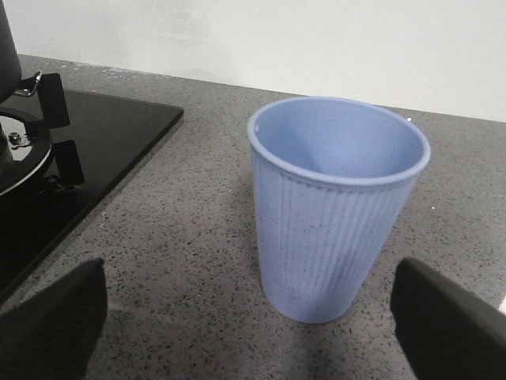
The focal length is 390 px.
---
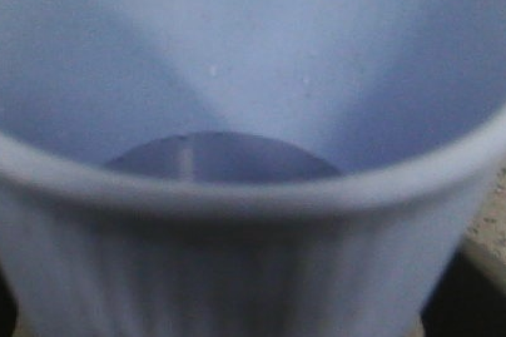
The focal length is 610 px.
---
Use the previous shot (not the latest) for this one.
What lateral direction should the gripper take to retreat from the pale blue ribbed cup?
Left

